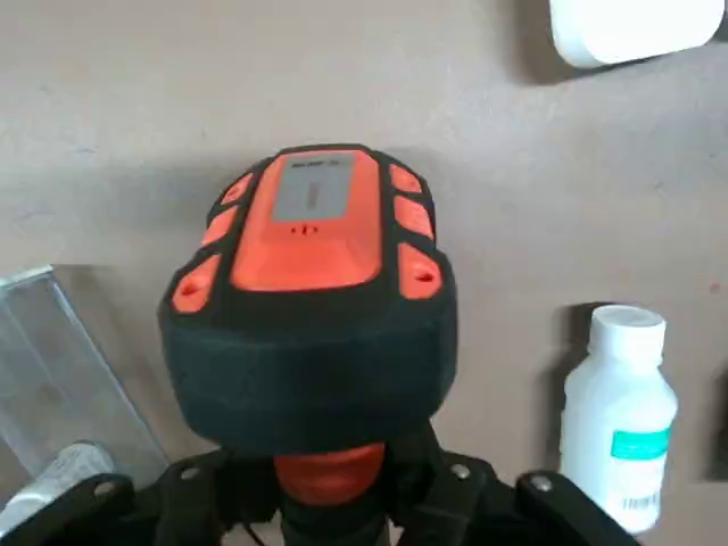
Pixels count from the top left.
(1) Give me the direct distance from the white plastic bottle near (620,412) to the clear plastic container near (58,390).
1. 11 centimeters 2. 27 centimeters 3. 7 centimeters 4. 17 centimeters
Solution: 2. 27 centimeters
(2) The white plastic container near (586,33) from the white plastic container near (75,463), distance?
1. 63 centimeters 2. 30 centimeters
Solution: 2. 30 centimeters
